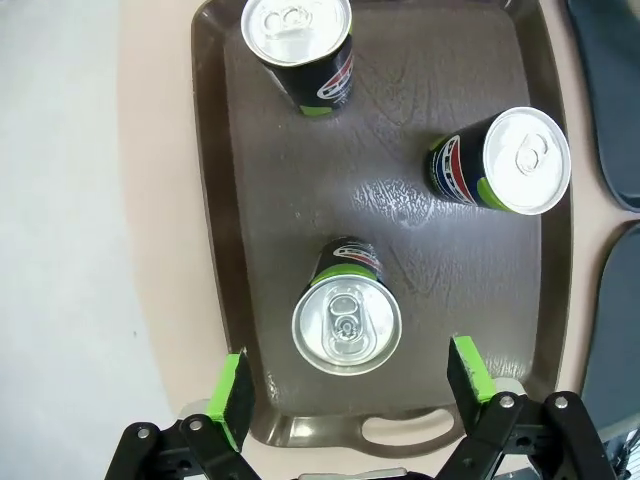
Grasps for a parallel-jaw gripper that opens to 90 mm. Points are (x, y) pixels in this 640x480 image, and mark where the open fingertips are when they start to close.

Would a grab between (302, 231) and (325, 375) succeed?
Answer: Yes

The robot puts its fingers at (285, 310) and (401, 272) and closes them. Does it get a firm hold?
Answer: Yes

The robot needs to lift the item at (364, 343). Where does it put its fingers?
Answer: [[280, 303], [414, 306]]

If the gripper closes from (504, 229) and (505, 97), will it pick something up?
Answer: Yes

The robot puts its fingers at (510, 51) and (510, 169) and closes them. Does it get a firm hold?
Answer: No

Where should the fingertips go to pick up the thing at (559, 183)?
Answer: [[494, 96], [509, 229]]

